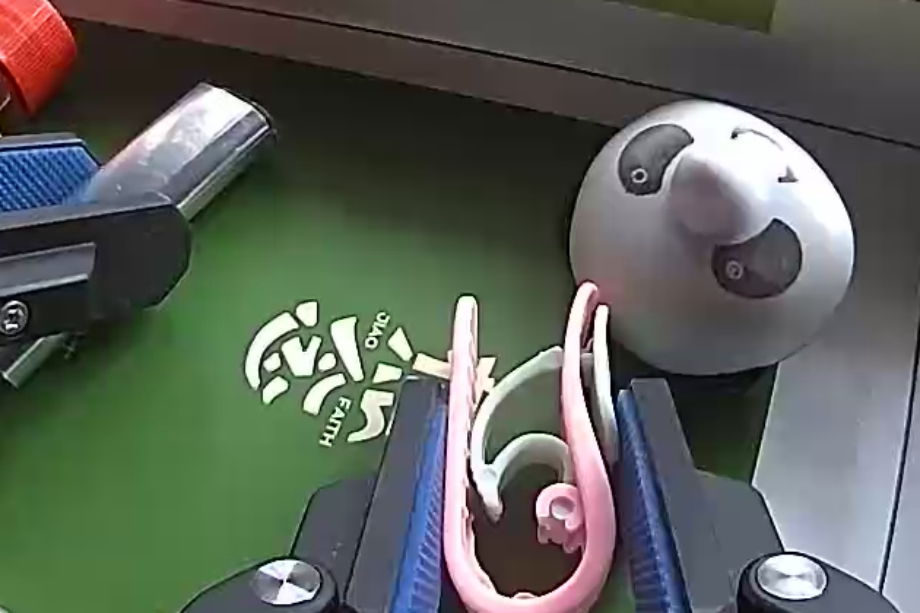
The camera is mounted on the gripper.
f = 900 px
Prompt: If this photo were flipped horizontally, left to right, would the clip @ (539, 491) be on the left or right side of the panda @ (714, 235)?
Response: right

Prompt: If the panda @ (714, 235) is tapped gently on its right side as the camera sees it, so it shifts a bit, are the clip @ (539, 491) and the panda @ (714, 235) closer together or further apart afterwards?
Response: closer together

